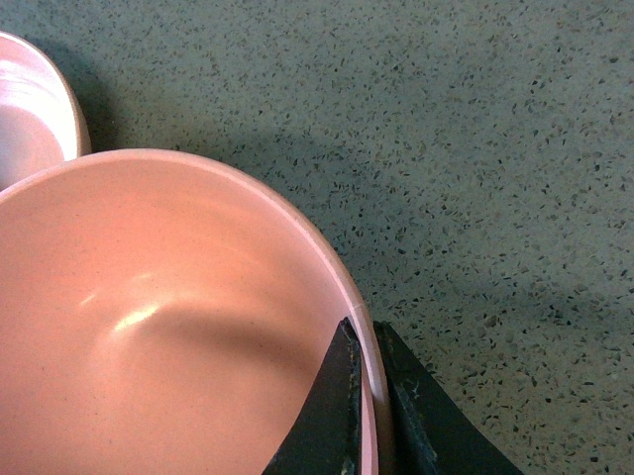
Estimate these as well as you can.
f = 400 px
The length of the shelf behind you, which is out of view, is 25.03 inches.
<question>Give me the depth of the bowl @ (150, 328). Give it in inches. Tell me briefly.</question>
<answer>Roughly 5.6 inches from the viewpoint.</answer>
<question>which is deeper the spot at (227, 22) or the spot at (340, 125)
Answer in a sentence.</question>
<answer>My answer is the spot at (227, 22).</answer>
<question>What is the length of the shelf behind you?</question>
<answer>The shelf behind you is 25.03 inches long.</answer>
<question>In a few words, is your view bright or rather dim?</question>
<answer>Rather dim</answer>
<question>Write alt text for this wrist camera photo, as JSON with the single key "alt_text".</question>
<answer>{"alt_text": "Close-up of a pink, round, open container at a dark gripper, with another pink item behind it on a speckled grey surface."}</answer>
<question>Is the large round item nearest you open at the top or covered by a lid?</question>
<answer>It is open at the top, with no lid.</answer>
